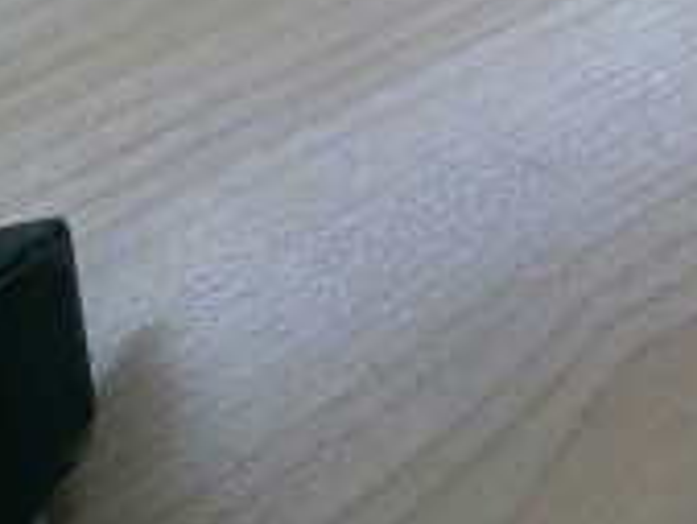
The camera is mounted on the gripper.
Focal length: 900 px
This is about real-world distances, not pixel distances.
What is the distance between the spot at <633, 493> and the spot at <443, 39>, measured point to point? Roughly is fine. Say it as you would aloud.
Six centimetres.
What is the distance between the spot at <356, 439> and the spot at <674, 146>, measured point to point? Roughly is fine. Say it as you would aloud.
Five centimetres.
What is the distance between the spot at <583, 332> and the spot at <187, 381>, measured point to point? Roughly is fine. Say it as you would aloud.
Four centimetres.
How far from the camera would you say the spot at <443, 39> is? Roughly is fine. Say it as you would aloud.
Twelve centimetres.
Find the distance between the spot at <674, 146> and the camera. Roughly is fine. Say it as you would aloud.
Eleven centimetres.
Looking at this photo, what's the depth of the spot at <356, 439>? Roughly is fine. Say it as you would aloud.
Ten centimetres.
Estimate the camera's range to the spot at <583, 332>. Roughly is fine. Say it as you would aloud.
Ten centimetres.
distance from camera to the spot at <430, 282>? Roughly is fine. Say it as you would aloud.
Ten centimetres.
